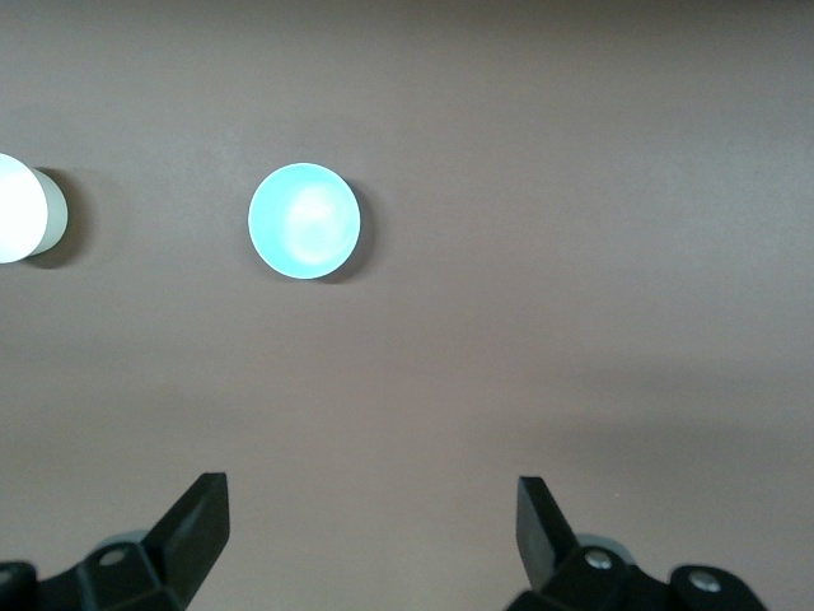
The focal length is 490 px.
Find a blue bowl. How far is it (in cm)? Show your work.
Location: (304, 218)
Opposite edges: (253, 195), (355, 246)
Span in pixels = sqrt((355 - 253)^2 + (246 - 195)^2) = 114 px
Physical span ≈ 12.2 cm
Distance = focal length * physical span / span in pixels = 490 * 12.2 / 114 = 52.4 cm
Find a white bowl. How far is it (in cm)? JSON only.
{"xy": [17, 208], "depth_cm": 54.3}
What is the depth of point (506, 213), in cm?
54.3
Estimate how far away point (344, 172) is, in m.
0.552
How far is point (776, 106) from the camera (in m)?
0.509
